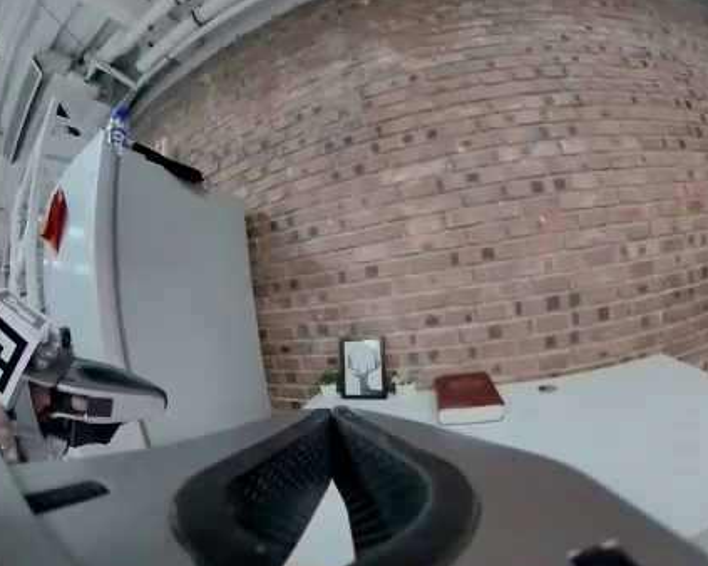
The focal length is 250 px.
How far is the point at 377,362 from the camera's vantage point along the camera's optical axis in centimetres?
79.6

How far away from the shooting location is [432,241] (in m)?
0.774

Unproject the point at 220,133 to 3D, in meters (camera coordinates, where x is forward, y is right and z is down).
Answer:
(1.006, -0.623, -0.718)

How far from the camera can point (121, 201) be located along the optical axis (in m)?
0.418

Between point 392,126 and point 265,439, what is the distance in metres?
0.947

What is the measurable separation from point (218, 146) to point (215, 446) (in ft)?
4.303

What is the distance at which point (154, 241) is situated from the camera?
50.4 cm

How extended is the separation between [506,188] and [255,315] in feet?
3.091

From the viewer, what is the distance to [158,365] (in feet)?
1.542

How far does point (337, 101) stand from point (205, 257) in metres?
0.744

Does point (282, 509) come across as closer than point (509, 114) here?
Yes

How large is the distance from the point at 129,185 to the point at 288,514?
69.0 cm

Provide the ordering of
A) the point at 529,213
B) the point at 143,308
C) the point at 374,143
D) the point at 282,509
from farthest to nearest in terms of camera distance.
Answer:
the point at 374,143, the point at 529,213, the point at 143,308, the point at 282,509

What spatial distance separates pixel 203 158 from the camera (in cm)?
103.6

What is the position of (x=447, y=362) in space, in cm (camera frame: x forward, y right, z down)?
(76.8, 29.9, 25.0)

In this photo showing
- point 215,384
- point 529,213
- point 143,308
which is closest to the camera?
point 143,308

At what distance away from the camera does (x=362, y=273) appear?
2.750 feet

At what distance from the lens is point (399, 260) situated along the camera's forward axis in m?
0.804

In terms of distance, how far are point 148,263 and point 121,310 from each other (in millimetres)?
130

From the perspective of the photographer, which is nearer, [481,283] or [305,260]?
[481,283]

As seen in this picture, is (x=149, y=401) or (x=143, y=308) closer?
(x=149, y=401)

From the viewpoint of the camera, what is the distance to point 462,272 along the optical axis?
752 mm

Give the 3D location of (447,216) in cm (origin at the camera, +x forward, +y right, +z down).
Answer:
(76.0, 29.2, -20.5)
